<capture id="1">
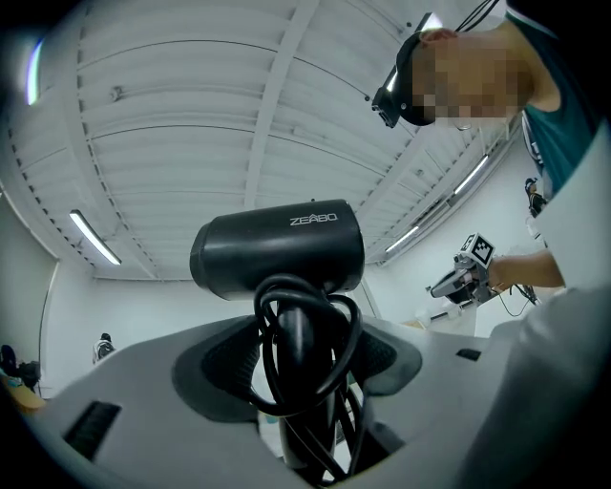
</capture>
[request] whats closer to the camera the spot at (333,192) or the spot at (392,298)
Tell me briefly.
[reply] Going with the spot at (333,192).
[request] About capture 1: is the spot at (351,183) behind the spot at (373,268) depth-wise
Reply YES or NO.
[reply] NO
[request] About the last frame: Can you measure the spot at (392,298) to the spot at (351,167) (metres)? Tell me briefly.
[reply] About 4.86 metres.
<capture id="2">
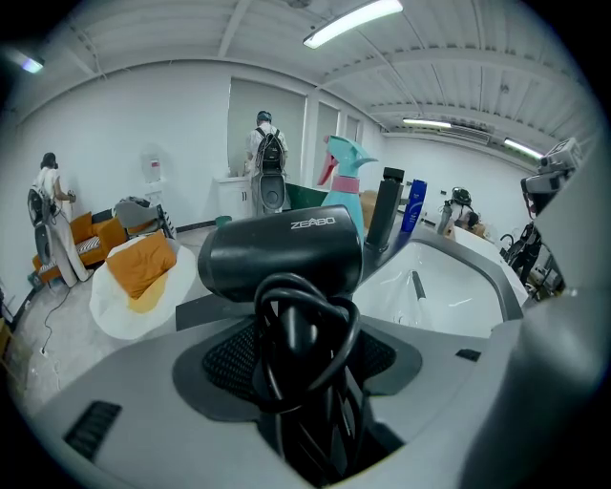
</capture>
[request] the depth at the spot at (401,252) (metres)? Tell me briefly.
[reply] That's 0.34 metres.
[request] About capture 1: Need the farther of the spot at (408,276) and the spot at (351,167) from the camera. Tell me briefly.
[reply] The spot at (408,276) is deeper.
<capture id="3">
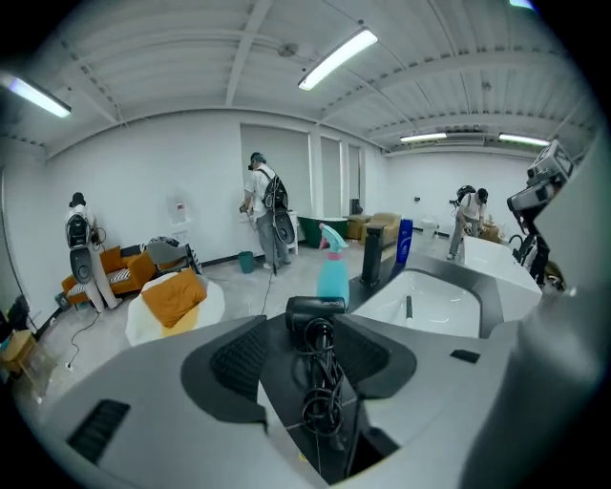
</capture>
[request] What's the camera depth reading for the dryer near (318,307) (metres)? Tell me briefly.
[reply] 0.27 metres, roughly.
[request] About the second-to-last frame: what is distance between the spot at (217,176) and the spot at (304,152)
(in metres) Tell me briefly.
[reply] About 1.89 metres apart.
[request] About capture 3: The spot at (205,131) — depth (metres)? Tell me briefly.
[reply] Its depth is about 1.78 metres.
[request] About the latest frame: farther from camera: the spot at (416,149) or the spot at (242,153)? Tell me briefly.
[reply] It would be the spot at (416,149).
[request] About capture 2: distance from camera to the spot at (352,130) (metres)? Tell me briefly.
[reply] Looks like 3.34 metres.
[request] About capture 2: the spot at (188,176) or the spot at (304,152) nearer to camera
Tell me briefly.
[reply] Going with the spot at (188,176).
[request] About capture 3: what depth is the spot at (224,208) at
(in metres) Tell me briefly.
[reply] It's 2.33 metres away.
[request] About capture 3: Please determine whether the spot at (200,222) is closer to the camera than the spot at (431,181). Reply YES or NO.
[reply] YES
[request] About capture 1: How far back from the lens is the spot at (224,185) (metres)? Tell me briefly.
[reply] 1.47 metres, roughly.
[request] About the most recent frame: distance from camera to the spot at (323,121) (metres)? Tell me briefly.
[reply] It's 2.65 metres away.
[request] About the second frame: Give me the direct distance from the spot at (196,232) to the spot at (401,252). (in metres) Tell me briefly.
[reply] Roughly 2.62 metres in a straight line.
